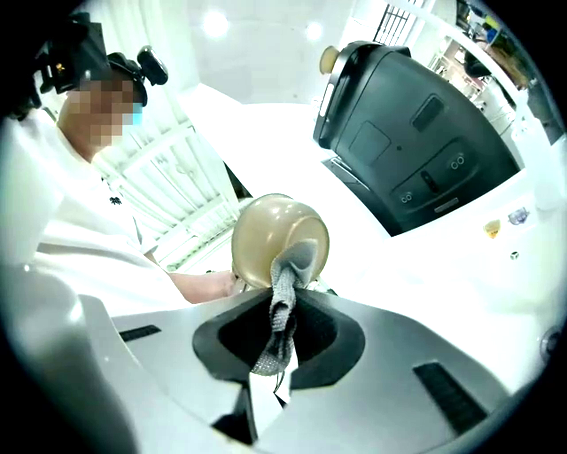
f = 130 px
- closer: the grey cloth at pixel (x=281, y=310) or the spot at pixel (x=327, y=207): the grey cloth at pixel (x=281, y=310)
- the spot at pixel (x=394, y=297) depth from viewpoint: 24.8 centimeters
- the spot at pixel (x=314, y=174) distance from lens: 45.7 centimeters
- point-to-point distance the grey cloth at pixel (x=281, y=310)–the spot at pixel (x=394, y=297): 34.4 centimeters
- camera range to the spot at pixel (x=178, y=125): 113.0 centimeters
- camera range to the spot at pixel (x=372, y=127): 35.1 centimeters
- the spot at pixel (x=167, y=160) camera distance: 137.5 centimeters
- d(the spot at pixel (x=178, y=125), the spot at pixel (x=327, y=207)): 189.8 centimeters
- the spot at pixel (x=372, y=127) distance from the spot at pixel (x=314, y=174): 27.1 centimeters
